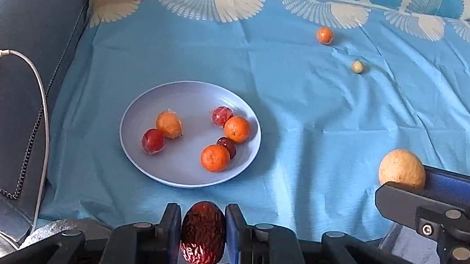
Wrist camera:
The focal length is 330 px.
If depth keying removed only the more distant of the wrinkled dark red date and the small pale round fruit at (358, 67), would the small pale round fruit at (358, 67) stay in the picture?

No

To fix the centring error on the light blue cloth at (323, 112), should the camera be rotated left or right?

Right

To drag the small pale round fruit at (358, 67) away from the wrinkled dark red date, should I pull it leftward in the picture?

No

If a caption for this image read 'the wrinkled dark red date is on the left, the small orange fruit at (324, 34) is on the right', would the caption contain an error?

No

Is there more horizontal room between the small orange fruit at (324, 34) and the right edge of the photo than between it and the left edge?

No

